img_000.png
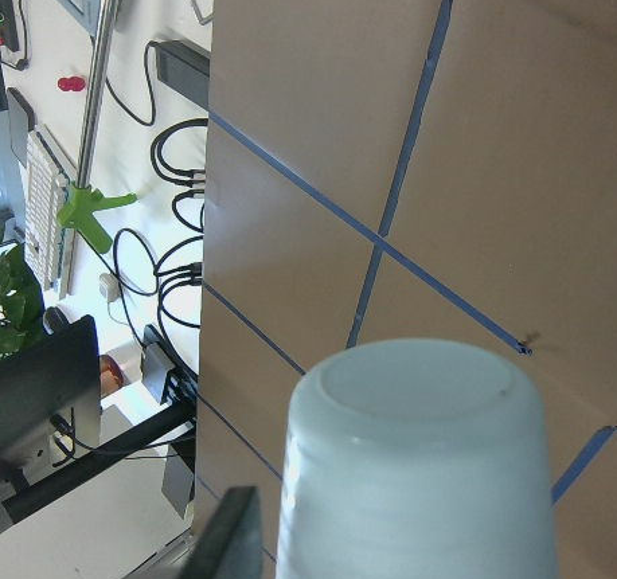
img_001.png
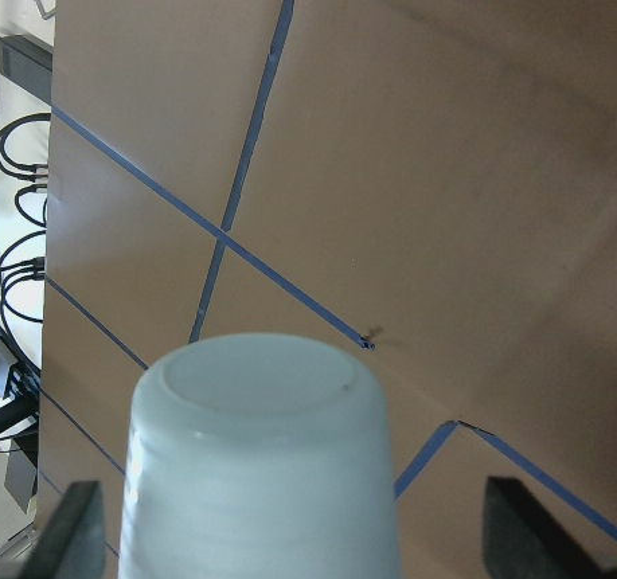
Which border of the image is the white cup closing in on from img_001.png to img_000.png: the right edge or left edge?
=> right edge
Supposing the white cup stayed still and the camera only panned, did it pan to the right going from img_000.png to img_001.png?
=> yes
